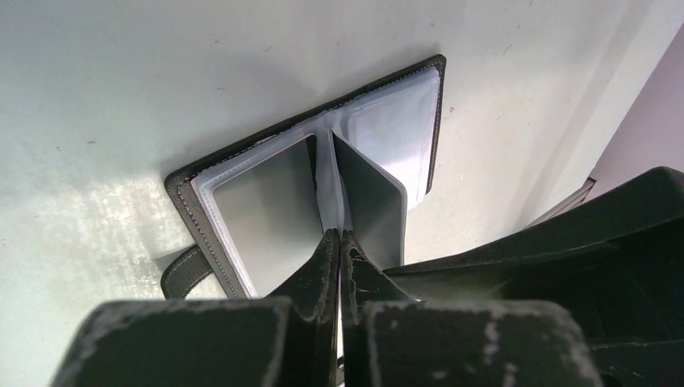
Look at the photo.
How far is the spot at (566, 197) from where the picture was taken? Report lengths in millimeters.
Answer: The spot at (566, 197) sits about 630 mm away.
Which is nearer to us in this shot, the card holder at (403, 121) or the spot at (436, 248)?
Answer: Going with the card holder at (403, 121).
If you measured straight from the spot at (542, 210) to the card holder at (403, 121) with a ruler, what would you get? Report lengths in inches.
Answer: Best guess: 18.3 in.
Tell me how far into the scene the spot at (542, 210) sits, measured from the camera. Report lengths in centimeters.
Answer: Its depth is about 55.8 cm.
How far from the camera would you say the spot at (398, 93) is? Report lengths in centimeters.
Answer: It's about 18.6 cm away.
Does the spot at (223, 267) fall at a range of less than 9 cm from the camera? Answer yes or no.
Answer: No
